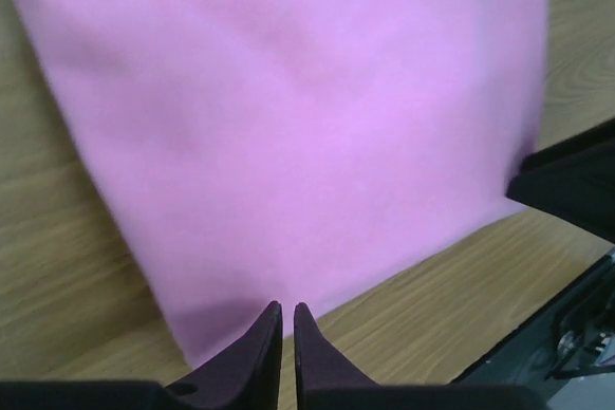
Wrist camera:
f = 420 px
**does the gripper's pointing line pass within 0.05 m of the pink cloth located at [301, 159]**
yes

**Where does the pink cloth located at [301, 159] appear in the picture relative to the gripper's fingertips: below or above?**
above

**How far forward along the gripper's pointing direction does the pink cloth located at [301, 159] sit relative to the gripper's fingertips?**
0.056 m

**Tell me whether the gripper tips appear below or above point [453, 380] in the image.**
above

